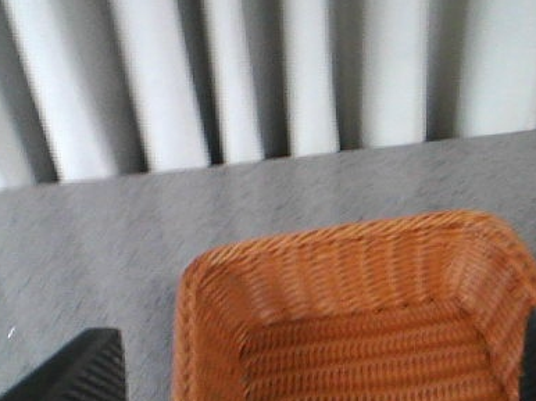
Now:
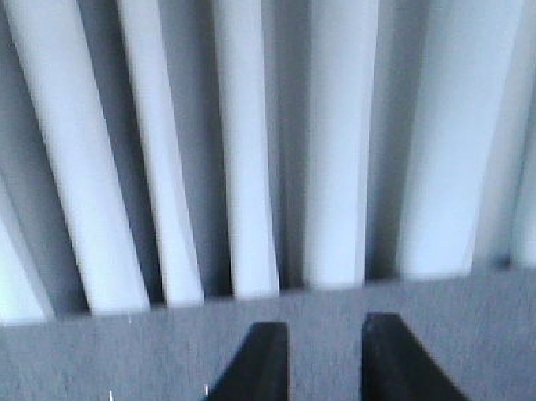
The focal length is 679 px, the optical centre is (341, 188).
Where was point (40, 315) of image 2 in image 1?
[105, 173]
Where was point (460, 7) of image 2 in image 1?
out of view
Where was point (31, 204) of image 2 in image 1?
[90, 50]
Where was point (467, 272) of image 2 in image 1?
[531, 127]
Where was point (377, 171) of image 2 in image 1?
[432, 10]
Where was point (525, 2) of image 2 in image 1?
out of view
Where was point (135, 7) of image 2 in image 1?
out of view
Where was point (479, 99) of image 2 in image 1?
out of view
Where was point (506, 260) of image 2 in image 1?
out of view
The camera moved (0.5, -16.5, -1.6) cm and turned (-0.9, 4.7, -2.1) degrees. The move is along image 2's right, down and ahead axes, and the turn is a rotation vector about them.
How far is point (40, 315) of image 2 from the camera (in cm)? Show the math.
Match in image 1: (105, 173)
Lens distortion: small
With the camera's turn undone = (105, 173) rotated by (0.9, -4.7, 2.1) degrees = (41, 152)
Disparity in y = 152 - 315 = -163 px
Pixels from centre = 152 - 188 = -36 px
Depth = (focal length * move down - pixels from centre * move ahead) / disparity = (679 * (-16.5) - (-36) * (-1.6)) / (-163) = (-11203.5 - 57.6) / (-163) = -11261.1 / (-163) = 69.1 cm
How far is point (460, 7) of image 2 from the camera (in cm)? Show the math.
Match in image 1: out of view, so can't triangulate
Depth ≈ 55.9 cm
